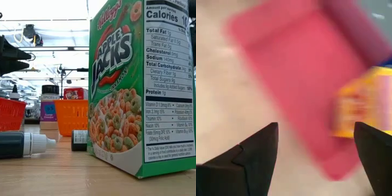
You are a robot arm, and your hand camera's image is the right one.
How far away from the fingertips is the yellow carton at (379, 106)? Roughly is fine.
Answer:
That's about 9 cm.
